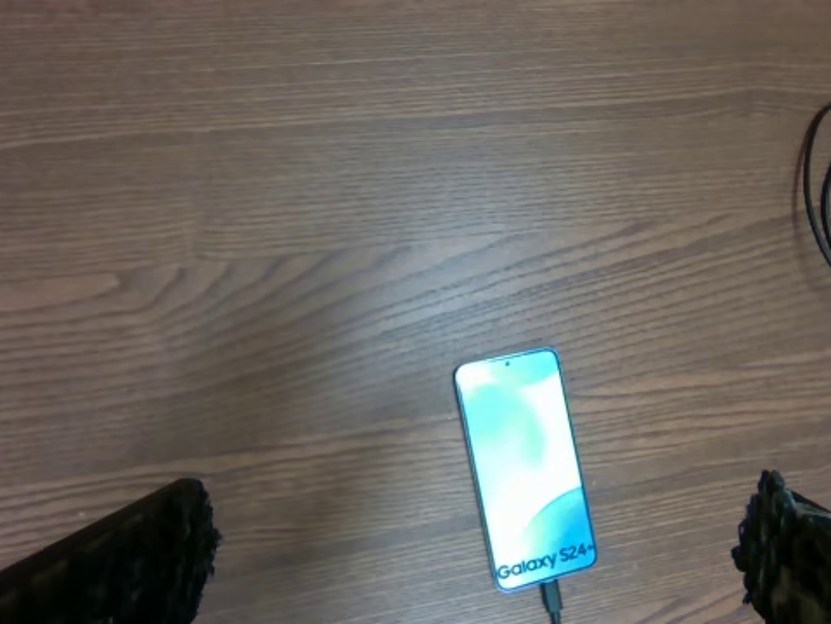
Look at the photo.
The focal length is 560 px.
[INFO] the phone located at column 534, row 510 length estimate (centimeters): 16
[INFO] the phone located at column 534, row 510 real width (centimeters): 7
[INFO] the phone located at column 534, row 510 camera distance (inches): 15
